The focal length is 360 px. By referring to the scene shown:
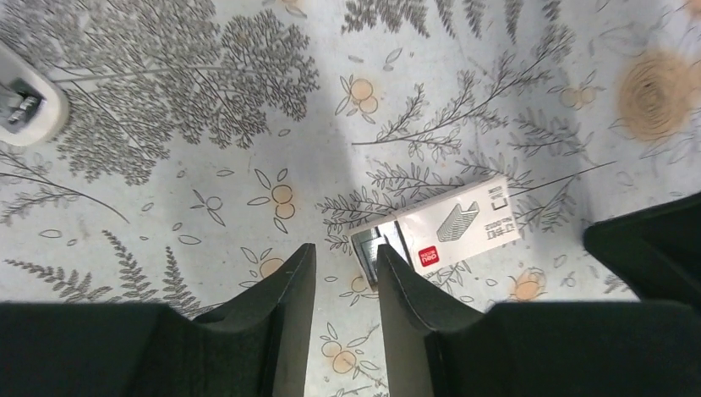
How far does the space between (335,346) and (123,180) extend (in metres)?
0.128

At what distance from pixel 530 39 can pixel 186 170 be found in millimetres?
175

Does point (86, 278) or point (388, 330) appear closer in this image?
point (388, 330)

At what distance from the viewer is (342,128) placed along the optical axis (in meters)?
0.171

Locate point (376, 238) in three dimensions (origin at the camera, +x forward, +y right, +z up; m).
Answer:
(0.170, 0.012, -0.019)

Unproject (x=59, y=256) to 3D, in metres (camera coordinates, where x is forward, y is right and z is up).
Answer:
(0.165, -0.132, -0.027)

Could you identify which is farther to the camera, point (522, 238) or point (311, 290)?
point (522, 238)

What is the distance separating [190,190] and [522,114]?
16.4cm

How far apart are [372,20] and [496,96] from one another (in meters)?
0.070

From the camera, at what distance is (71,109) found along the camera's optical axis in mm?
158

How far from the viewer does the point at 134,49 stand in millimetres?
158

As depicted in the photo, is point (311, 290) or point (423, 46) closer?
point (311, 290)

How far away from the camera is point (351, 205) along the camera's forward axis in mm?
176

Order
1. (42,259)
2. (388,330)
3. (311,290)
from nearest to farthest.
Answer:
(388,330), (311,290), (42,259)

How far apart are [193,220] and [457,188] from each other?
0.415 feet

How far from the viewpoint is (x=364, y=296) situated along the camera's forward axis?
182 mm

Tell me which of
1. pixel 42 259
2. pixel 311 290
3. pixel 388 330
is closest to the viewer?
pixel 388 330

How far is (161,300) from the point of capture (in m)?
0.172

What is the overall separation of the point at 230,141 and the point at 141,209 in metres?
0.051

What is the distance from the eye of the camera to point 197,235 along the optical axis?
0.558ft

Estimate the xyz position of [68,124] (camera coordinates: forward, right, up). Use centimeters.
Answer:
(15.8, -12.3, 3.2)

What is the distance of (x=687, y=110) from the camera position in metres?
0.189

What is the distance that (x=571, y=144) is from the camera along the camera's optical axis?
0.605 ft
